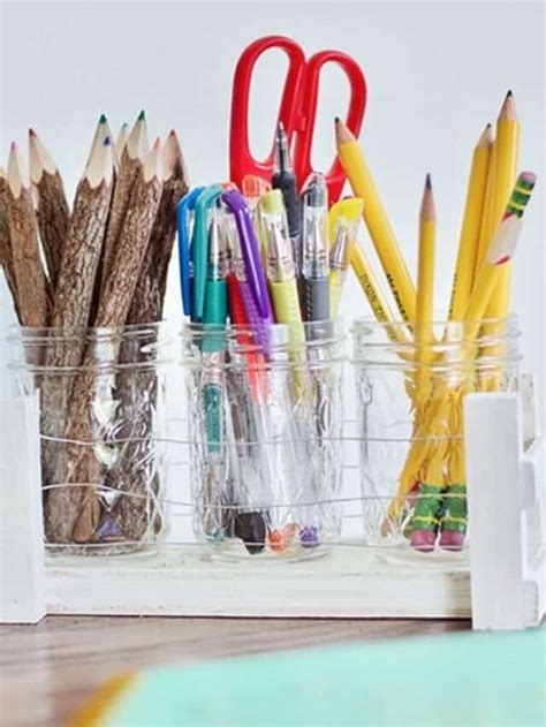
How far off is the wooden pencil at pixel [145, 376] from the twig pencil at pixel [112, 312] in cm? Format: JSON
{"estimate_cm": 3.4}

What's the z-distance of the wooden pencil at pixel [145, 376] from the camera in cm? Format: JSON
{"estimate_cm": 109.9}

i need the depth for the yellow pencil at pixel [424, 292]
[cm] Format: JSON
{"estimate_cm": 106.6}

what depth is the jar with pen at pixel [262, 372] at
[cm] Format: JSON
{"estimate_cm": 106.9}

